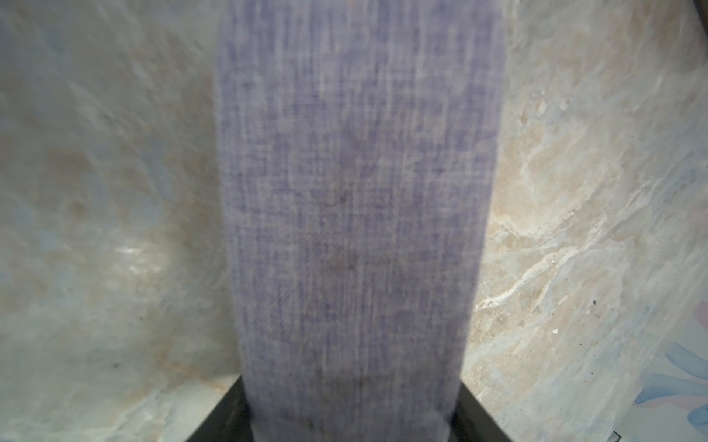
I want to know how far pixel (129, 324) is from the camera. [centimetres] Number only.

7.7

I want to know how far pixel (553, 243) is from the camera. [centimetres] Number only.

15.8

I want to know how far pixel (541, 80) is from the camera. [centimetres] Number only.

11.3

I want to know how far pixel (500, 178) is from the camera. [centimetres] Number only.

12.1

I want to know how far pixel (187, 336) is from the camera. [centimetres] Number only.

8.5

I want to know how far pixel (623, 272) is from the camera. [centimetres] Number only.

21.7

